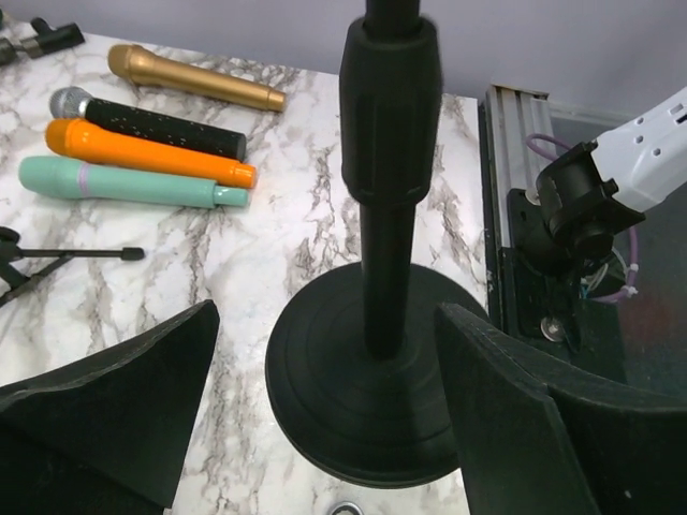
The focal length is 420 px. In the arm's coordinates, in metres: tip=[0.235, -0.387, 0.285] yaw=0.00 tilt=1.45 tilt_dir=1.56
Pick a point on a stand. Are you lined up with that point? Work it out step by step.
Stand: at (356, 391)
Spot straight below the gripper: (323, 359)
Offset right in the picture: about 0.014 m
Offset up in the picture: about -0.015 m
Picture right, in the arm's axes = (cos(yaw), sin(yaw)) = (cos(0.00), sin(0.00)) = (1.000, 0.000)
Picture up, in the arm's axes = (-sin(yaw), cos(yaw)) = (0.000, 1.000)
Move = offset right * picture right + offset up * picture up = 0.014 * (1.000, 0.000) + (-0.015) * (0.000, 1.000) = (0.014, -0.015) m
Goal = tip + move = (0.235, -0.387) + (0.014, -0.015) = (0.249, -0.402) m
Distance to move = sqrt(0.014^2 + (-0.015)^2) = 0.021 m
Lined up (within 0.02 m)? 0.021 >= 0.02, so no
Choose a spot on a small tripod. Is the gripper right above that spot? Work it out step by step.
Small tripod: at (19, 283)
Spot straight below the gripper: (323, 359)
Offset right in the picture: about -0.286 m
Offset up in the picture: about 0.133 m
Picture right, in the arm's axes = (cos(yaw), sin(yaw)) = (cos(0.00), sin(0.00)) = (1.000, 0.000)
Picture up, in the arm's axes = (-sin(yaw), cos(yaw)) = (0.000, 1.000)
Move = offset right * picture right + offset up * picture up = -0.286 * (1.000, 0.000) + 0.133 * (0.000, 1.000) = (-0.286, 0.133) m
Goal = tip + move = (0.235, -0.387) + (-0.286, 0.133) = (-0.051, -0.254) m
Distance to move = sqrt((-0.286)^2 + 0.133^2) = 0.315 m
Lined up (within 0.02 m)? 0.315 >= 0.02, so no
